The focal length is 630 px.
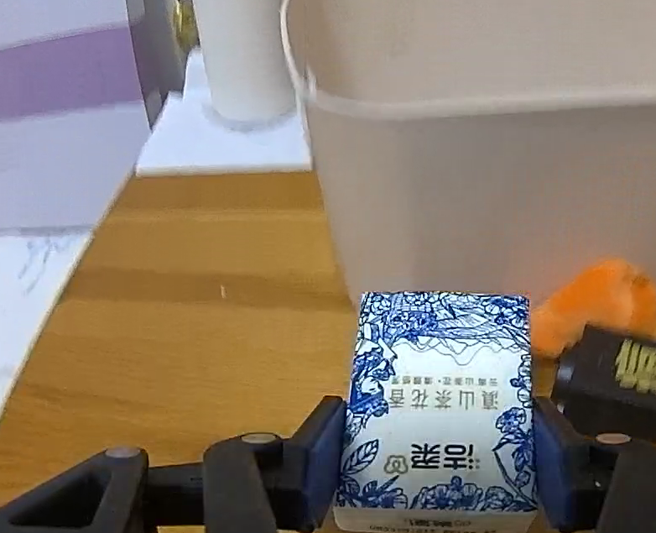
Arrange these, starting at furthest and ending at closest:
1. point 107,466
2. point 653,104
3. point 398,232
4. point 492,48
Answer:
point 492,48
point 398,232
point 653,104
point 107,466

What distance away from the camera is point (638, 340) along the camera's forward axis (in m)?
0.211

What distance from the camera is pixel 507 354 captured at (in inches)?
5.70

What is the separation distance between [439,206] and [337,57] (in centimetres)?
18.5

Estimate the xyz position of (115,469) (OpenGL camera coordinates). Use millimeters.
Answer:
(-35, -32, -92)

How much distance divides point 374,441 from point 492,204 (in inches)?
3.91

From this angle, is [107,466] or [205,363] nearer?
[107,466]

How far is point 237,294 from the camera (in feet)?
0.998

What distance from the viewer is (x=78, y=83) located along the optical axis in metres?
0.660

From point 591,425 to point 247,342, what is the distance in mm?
152

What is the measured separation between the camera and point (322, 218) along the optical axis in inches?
13.30

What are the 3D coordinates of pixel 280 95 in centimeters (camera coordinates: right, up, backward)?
(-3.4, 11.3, -40.6)

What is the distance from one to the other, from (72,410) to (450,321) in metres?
0.193

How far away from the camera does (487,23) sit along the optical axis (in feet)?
1.156

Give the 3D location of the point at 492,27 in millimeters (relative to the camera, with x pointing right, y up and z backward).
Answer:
(97, 147, -354)

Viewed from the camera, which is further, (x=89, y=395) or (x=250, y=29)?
(x=250, y=29)

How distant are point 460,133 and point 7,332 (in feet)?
2.196

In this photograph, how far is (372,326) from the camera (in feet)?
0.514

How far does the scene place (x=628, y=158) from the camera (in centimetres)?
18.8

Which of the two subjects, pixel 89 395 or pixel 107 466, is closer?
pixel 107 466

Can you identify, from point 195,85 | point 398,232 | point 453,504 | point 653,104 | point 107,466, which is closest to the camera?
point 107,466

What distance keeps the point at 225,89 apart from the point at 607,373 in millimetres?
304

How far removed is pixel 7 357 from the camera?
66.0 centimetres
